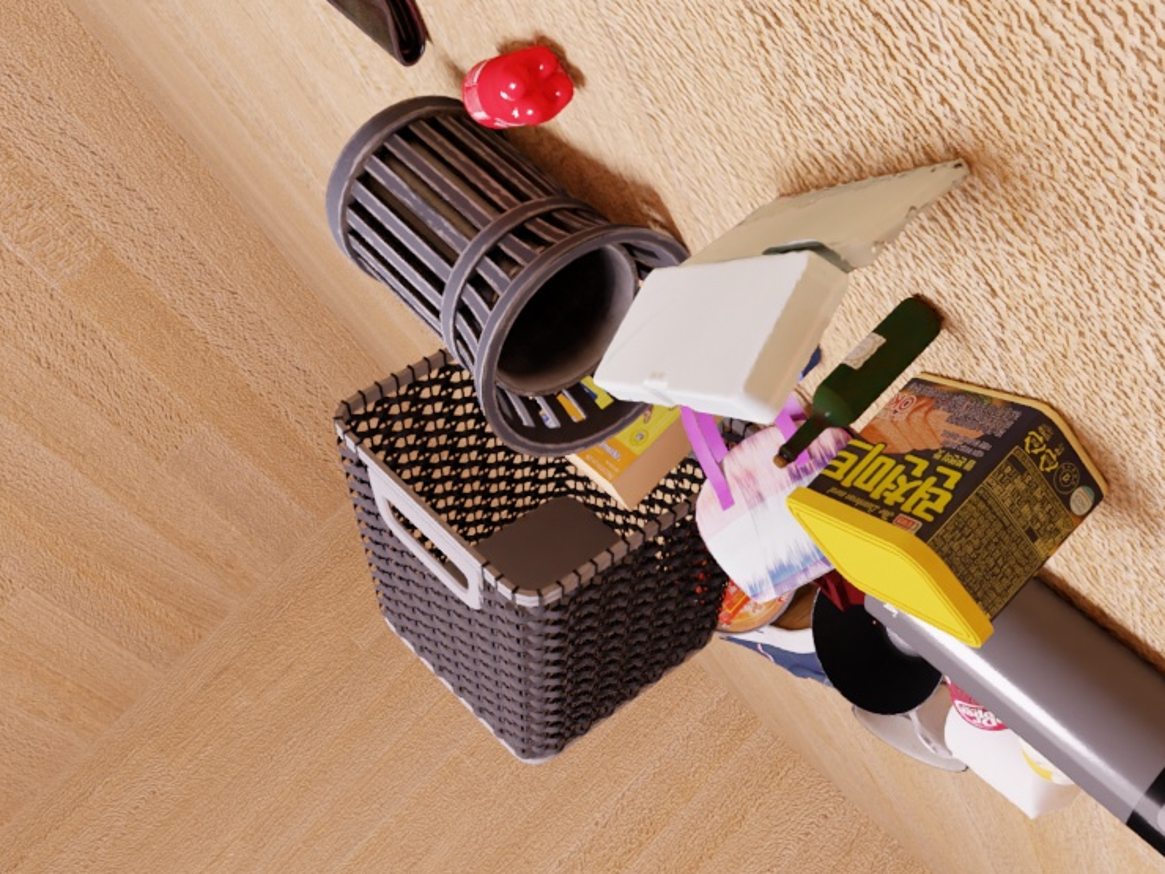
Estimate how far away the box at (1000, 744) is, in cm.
110.7
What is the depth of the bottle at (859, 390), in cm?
68.2
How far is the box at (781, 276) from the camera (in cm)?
62.2
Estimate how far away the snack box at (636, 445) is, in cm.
103.9
